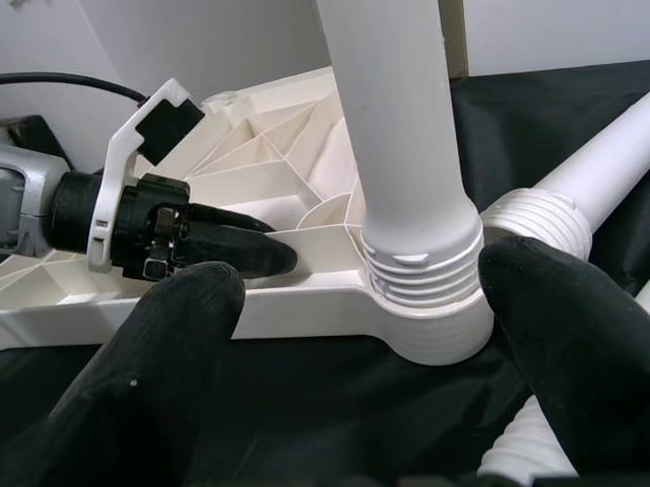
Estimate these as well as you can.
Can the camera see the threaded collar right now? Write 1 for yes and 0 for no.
1
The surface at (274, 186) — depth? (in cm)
36.1
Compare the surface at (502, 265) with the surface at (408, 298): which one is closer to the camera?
surface at (502, 265)
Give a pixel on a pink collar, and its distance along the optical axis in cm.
No pink collar in view
